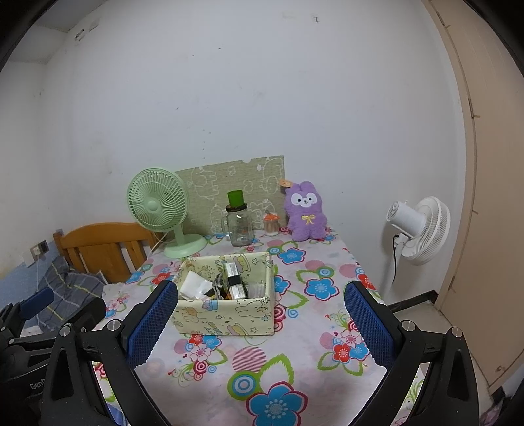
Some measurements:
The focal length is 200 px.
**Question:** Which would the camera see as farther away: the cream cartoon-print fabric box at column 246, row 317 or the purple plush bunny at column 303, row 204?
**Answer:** Looks like the purple plush bunny.

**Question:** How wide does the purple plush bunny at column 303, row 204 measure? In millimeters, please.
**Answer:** Approximately 119 mm.

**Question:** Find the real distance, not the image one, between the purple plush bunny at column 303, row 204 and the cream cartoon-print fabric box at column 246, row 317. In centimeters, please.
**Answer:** Roughly 45.8 cm in a straight line.

